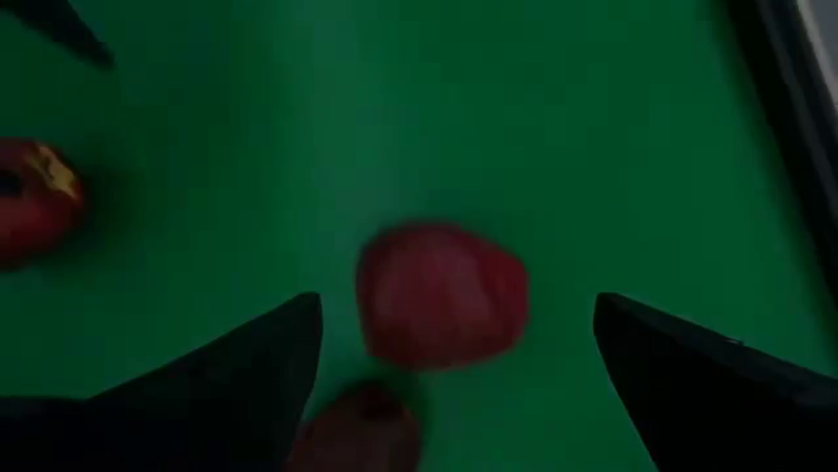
How far does the hand need to go straight ahead to be even with the apple @ x=441, y=295 in inches? -> About 3 inches.
